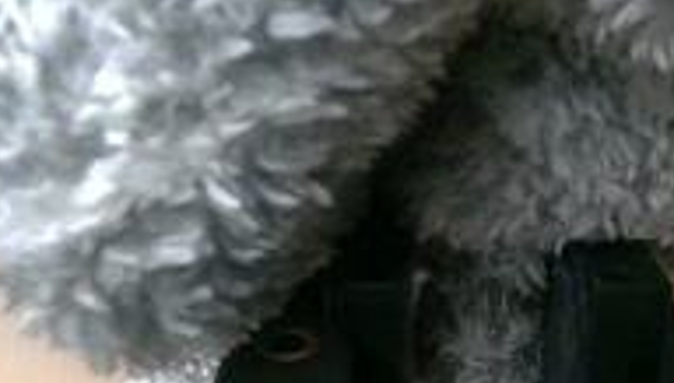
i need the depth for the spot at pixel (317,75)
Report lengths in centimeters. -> 6.6 cm
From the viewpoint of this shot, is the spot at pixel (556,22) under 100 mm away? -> Yep
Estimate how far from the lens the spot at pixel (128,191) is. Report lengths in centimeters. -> 6.9 cm
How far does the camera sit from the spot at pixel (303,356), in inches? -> 2.9 in
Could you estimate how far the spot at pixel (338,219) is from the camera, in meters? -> 0.081 m
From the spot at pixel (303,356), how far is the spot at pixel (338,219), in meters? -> 0.015 m
